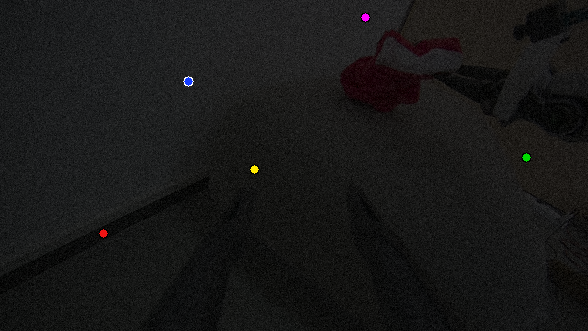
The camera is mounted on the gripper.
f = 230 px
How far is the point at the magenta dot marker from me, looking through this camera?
89 centimeters
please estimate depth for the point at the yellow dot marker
37 centimeters
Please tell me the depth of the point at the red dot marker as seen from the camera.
44 centimeters
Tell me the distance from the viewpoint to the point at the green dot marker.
114 centimeters
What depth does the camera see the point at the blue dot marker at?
43 centimeters
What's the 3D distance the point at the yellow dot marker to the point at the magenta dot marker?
90 centimeters
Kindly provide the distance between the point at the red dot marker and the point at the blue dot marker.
36 centimeters
